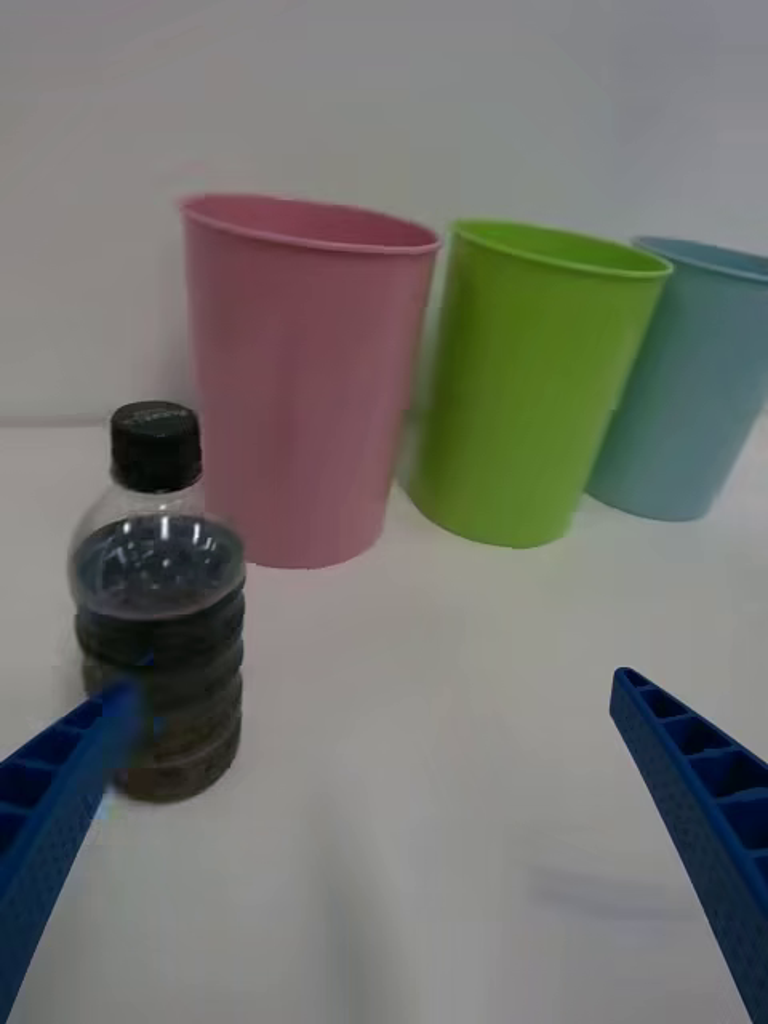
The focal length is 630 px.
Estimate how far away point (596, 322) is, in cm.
40.7
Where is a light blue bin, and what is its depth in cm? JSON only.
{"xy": [703, 372], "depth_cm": 50.1}
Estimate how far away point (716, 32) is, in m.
0.530
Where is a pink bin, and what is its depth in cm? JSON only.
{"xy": [304, 349], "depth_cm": 35.7}
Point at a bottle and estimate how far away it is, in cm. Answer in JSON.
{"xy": [148, 581], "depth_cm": 22.4}
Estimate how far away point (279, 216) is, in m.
0.457
